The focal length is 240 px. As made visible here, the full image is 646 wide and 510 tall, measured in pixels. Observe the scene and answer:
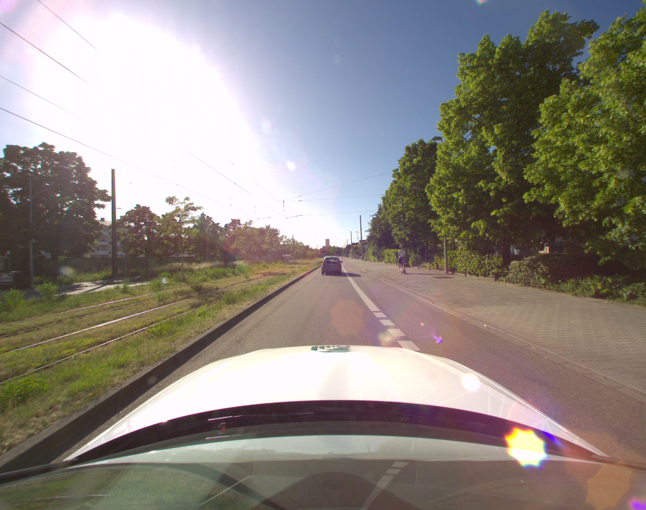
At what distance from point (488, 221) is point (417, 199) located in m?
13.6

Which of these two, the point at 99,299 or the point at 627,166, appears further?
the point at 99,299

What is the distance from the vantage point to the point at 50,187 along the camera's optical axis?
21174 mm

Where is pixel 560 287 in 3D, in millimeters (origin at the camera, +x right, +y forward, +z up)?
(7592, 7881, -1092)

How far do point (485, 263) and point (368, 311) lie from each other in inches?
329

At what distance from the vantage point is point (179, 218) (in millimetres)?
17496

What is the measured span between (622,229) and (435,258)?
11.6 meters

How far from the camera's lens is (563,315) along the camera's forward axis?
530cm

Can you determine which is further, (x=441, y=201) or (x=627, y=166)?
(x=441, y=201)

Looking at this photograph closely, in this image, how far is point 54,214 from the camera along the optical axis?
70.5ft

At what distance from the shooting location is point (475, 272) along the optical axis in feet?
41.1

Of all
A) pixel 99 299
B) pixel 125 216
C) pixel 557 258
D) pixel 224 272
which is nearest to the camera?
pixel 557 258

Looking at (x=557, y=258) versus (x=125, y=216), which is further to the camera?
(x=125, y=216)

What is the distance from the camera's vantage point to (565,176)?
607 centimetres

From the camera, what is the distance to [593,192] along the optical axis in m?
5.70

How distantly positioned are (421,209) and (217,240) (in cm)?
4490

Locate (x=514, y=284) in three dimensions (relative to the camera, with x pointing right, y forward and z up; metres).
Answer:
(7.32, 9.47, -1.20)

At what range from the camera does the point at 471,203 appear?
9.55 metres

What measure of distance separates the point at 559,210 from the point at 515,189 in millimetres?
2967

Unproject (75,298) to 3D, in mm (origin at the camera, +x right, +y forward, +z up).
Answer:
(-10498, 10076, -1855)

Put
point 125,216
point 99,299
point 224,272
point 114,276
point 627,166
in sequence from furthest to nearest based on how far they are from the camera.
point 125,216, point 114,276, point 224,272, point 99,299, point 627,166

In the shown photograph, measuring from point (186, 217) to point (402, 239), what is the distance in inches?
675

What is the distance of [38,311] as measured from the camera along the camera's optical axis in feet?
26.9
